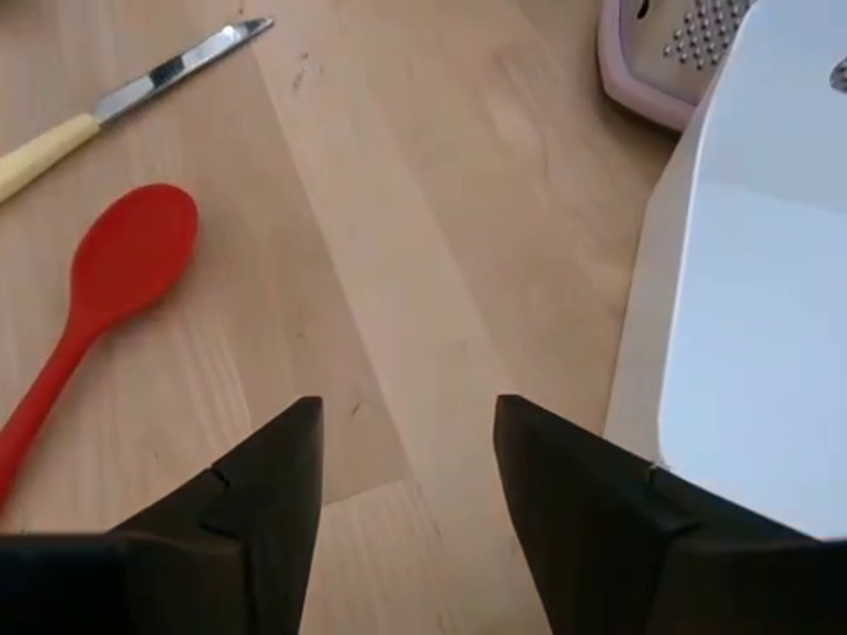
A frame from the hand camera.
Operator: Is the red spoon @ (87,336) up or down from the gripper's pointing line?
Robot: Move down.
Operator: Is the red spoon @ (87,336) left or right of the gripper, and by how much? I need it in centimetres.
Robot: Approximately 10.8 centimetres to the left.
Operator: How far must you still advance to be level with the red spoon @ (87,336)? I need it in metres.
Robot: Something like 0.096 metres.
